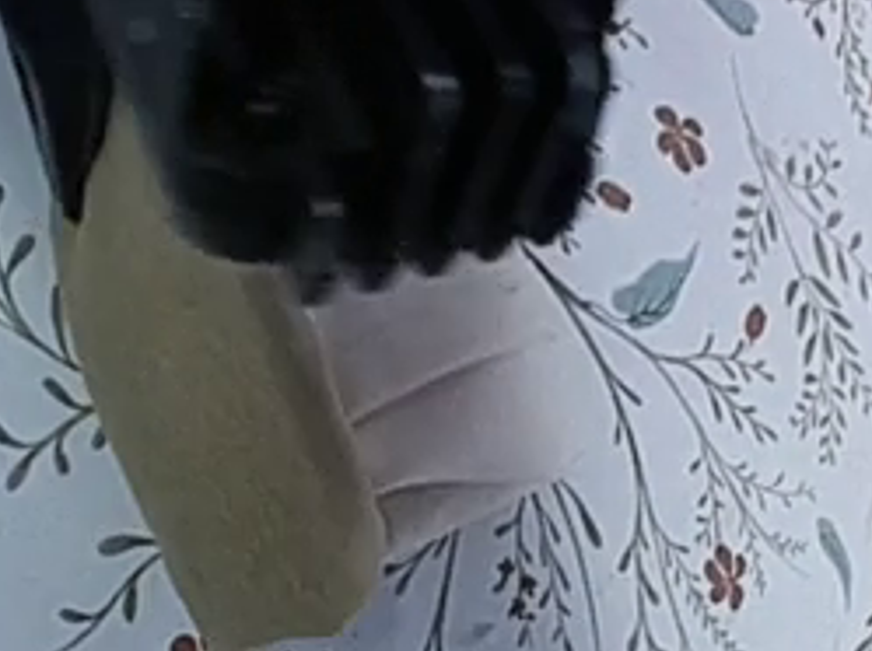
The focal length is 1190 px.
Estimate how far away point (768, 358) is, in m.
0.272
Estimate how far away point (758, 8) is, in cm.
30.5
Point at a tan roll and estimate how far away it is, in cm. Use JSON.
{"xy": [197, 344], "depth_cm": 17.8}
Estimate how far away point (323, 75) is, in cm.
6.9
